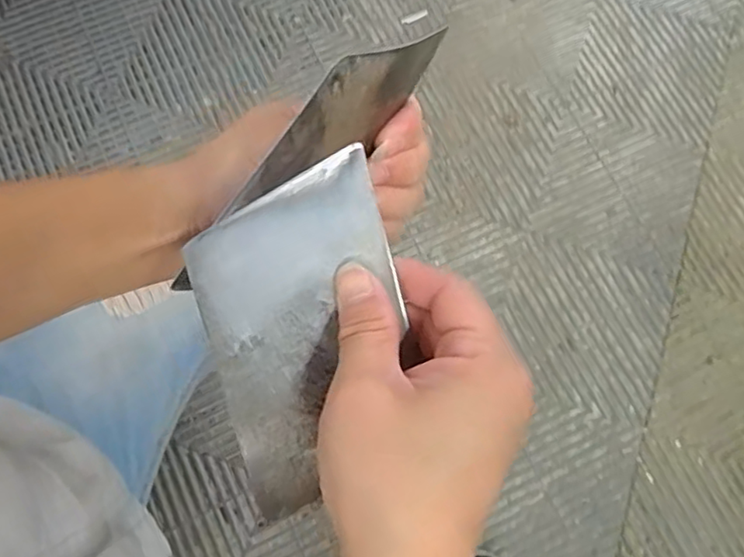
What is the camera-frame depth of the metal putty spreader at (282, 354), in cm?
23.4
